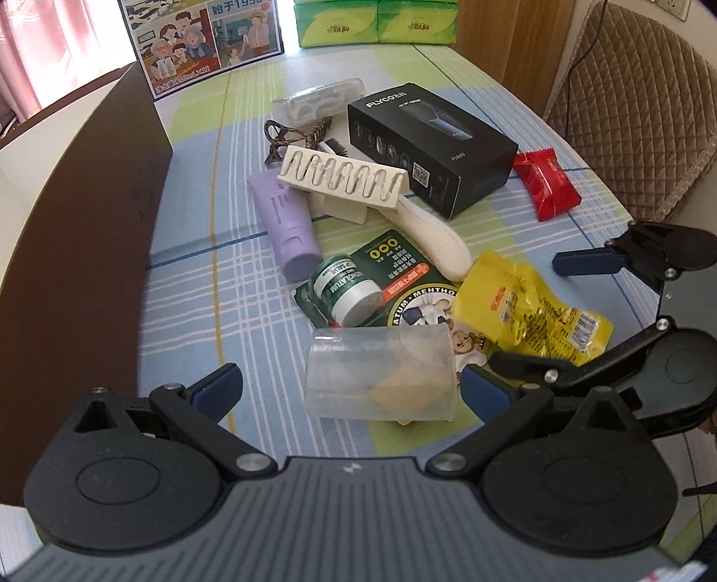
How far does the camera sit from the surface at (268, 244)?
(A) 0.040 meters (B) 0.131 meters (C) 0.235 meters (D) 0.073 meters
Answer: (C) 0.235 meters
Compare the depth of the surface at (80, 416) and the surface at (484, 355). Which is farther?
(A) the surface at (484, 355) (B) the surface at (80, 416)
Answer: (A) the surface at (484, 355)
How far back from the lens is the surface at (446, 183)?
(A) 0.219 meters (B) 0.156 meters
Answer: (A) 0.219 meters
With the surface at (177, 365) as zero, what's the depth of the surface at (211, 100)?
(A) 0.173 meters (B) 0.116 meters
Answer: (A) 0.173 meters
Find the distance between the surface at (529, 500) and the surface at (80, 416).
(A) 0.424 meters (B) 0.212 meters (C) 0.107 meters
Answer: (C) 0.107 meters
